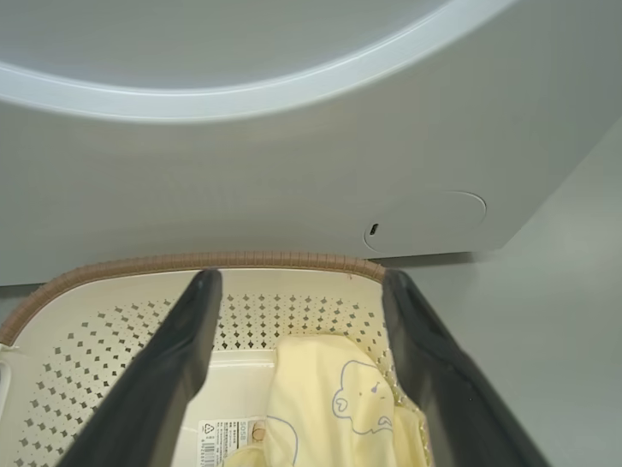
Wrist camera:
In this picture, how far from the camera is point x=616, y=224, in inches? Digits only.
20.8
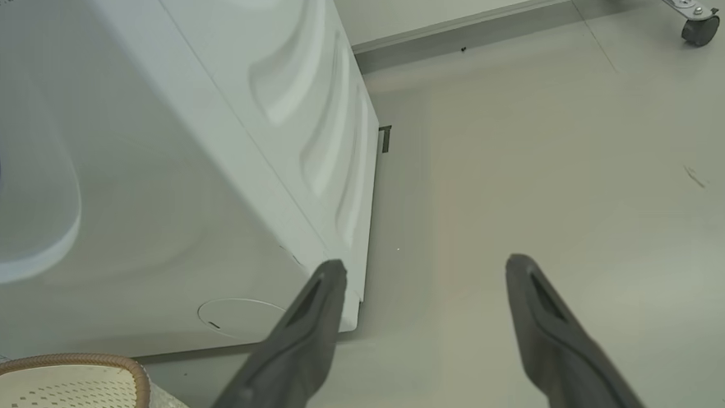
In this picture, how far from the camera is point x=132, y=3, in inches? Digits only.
10.1
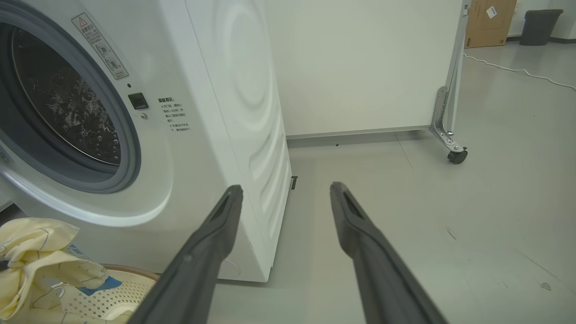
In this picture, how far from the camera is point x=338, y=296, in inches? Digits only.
19.6
